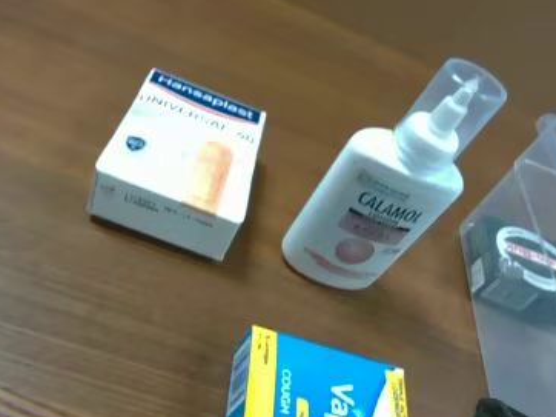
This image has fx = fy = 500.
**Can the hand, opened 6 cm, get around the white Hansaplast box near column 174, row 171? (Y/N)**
N

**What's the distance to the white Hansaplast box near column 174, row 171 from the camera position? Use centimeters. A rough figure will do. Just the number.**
26

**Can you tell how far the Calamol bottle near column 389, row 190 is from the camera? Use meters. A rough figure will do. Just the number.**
0.24

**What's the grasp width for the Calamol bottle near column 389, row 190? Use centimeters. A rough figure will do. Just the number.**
6

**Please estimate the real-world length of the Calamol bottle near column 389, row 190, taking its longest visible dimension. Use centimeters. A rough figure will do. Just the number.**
14

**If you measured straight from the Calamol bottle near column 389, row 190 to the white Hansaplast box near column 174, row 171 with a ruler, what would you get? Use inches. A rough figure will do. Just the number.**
4

